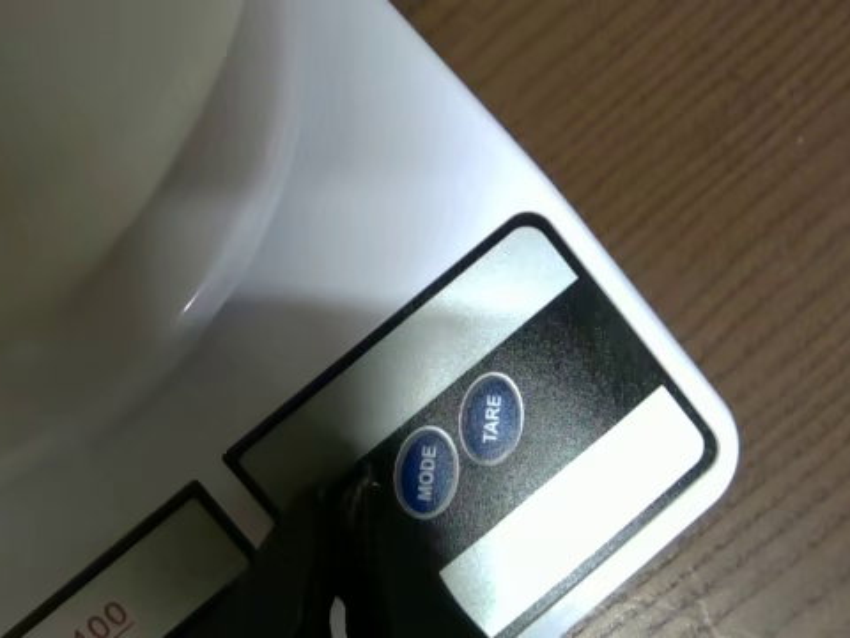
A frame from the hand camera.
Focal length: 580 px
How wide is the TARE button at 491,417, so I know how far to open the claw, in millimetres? Approximately 11 mm.
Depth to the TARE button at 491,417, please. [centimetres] Approximately 9.6 cm.
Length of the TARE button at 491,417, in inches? Approximately 0.6 in.
